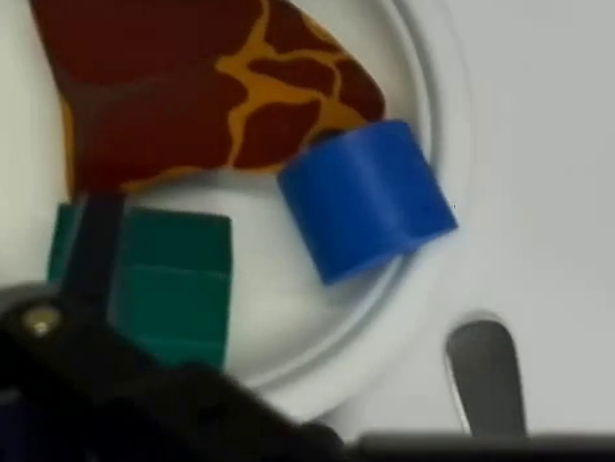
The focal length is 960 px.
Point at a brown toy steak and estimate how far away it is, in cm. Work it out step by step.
Position in the image: (206, 77)
Edge pixels: (54, 75), (330, 36)
Span in pixels = sqrt((330 - 54)^2 + (75 - 36)^2) = 279 px
Physical span ≈ 6.9 cm
Distance from the camera = focal length * physical span / span in pixels = 960 * 6.9 / 279 = 23.7 cm
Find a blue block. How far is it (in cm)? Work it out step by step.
Position in the image: (357, 186)
Edge pixels: (299, 227), (430, 167)
Span in pixels = sqrt((430 - 299)^2 + (227 - 167)^2) = 144 px
Physical span ≈ 3.4 cm
Distance from the camera = focal length * physical span / span in pixels = 960 * 3.4 / 144 = 22.7 cm
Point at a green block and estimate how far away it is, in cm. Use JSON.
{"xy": [172, 297], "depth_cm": 20.8}
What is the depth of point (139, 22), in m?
0.237
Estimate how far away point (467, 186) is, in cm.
24.2
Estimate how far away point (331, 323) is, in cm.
23.7
